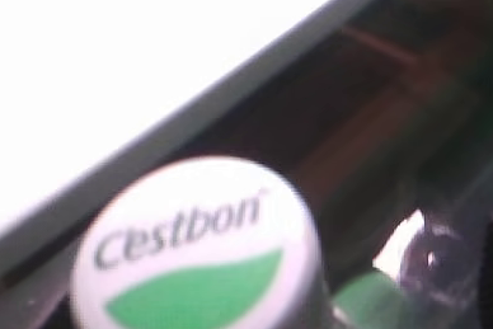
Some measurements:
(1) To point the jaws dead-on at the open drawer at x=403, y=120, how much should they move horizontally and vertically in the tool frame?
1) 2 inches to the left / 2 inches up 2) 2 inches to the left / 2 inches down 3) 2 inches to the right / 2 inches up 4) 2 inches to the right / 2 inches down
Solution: 4)
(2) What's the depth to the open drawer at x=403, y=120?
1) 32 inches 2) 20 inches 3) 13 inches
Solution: 3)
